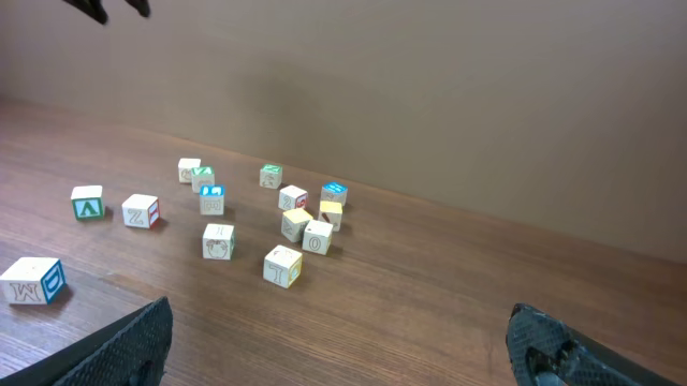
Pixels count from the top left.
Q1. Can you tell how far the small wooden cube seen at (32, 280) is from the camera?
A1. 28.7 cm.

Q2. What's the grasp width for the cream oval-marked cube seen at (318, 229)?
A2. 3.4 cm.

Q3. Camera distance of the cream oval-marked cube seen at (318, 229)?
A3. 42.3 cm.

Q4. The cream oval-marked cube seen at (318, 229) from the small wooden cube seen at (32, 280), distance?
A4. 26.8 cm.

